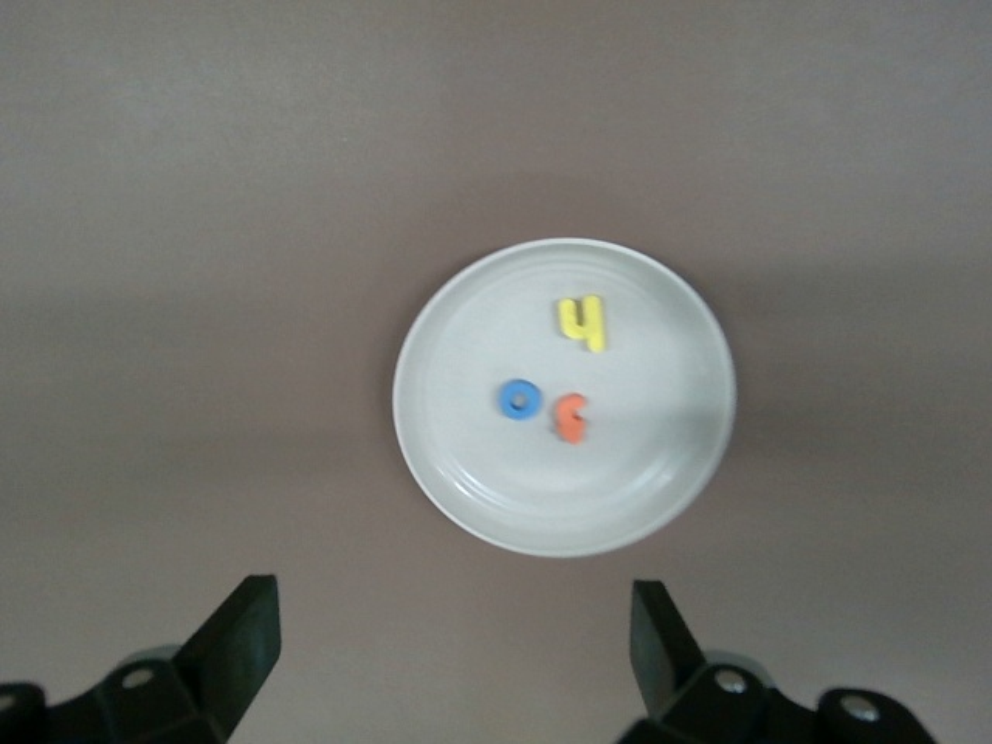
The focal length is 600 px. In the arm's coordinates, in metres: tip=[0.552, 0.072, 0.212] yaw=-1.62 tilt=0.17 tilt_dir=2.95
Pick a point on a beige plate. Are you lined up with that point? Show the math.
Beige plate: pixel (464, 464)
Where the gripper would land: (487, 375)
Error right in the picture ≈ -0.015 m
Error up in the picture ≈ -0.058 m
Picture right, in the arm's axes = (cos(yaw), sin(yaw)) = (cos(-1.62), sin(-1.62)) = (-0.049, -0.999)
Picture up, in the arm's axes = (-sin(yaw), cos(yaw)) = (0.999, -0.049)
Move = error right × picture right + error up × picture up = -0.015 × (-0.049, -0.999) + (-0.058) × (0.999, -0.049) = (-0.057, 0.018) m
Target = tip + move = (0.552, 0.072) + (-0.057, 0.018) = (0.495, 0.090) m
Length of the move = √((-0.057)² + 0.018²) = 0.060 m
Lined up (within 0.02 m)? 0.060 ≥ 0.02, so no
